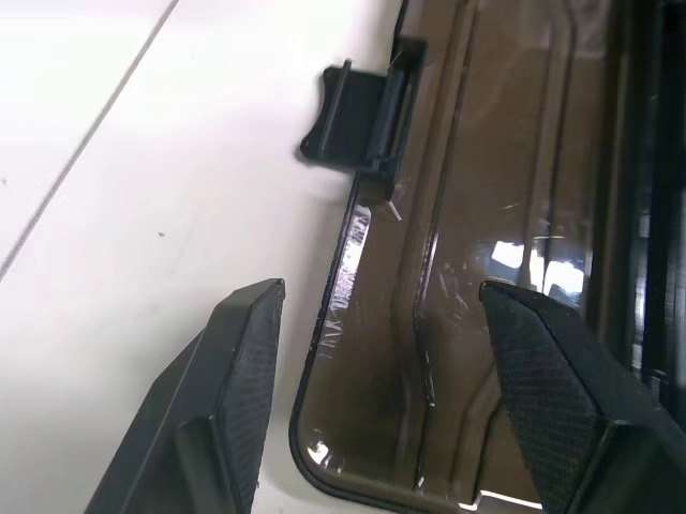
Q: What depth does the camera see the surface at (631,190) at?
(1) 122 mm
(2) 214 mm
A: 1
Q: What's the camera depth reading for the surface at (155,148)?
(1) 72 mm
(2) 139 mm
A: 2
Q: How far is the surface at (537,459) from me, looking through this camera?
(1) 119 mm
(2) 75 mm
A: 2
